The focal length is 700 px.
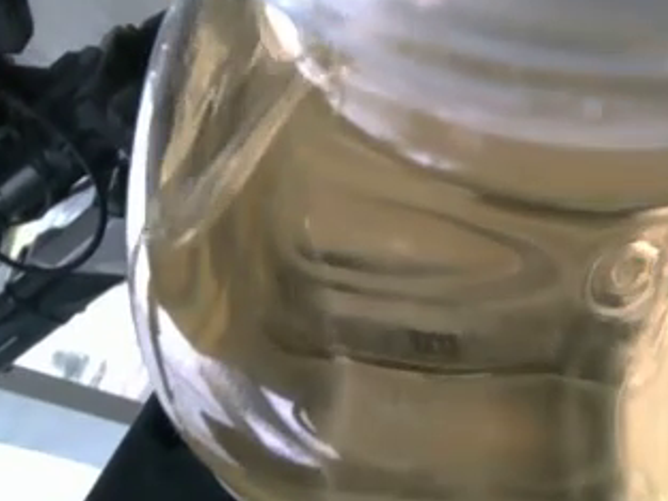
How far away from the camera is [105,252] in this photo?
1.674 ft

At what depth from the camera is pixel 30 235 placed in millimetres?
509

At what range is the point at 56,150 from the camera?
1.506 feet

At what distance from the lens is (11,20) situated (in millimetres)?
422

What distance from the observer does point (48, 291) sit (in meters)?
0.534

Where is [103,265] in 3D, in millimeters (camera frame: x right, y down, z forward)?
(-162, 11, 518)

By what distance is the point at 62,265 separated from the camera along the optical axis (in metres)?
0.517

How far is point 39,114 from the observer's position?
45.0cm

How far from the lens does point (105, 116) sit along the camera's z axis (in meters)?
0.437

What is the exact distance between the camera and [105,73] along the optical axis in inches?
17.15
